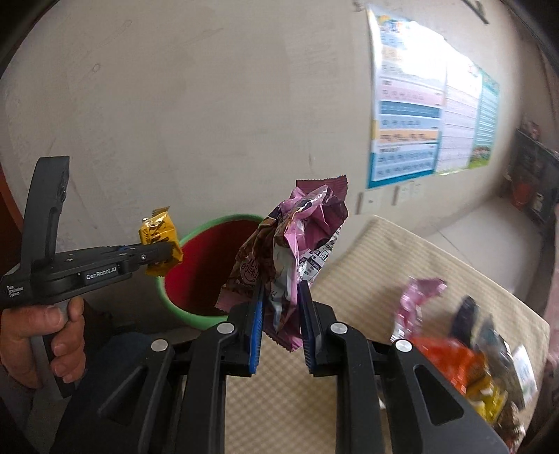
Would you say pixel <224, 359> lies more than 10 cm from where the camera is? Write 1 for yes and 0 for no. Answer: 0
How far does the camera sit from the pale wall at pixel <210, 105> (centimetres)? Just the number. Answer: 36.2
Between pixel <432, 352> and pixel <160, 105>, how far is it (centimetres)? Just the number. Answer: 60.4
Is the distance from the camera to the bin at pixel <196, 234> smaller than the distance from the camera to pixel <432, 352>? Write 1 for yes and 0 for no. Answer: 0
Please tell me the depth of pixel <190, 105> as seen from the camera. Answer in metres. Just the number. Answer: 0.348
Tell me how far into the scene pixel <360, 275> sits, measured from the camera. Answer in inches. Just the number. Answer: 13.1
